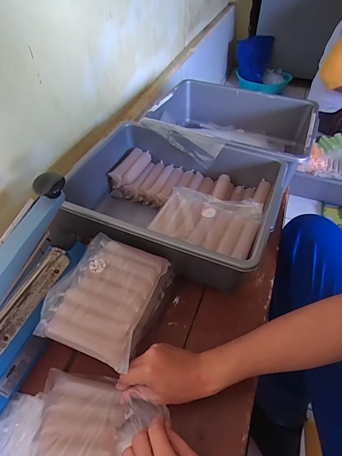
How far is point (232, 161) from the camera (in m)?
0.571
